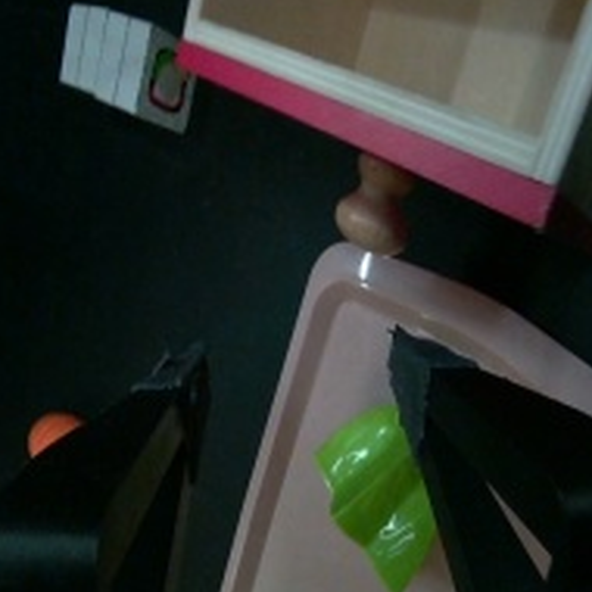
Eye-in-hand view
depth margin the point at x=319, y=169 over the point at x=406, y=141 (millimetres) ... 120
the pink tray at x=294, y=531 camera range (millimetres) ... 229
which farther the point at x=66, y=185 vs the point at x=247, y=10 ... point at x=66, y=185
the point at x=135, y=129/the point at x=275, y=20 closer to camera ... point at x=275, y=20
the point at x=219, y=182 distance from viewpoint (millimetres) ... 269
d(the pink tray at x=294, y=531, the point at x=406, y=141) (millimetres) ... 164
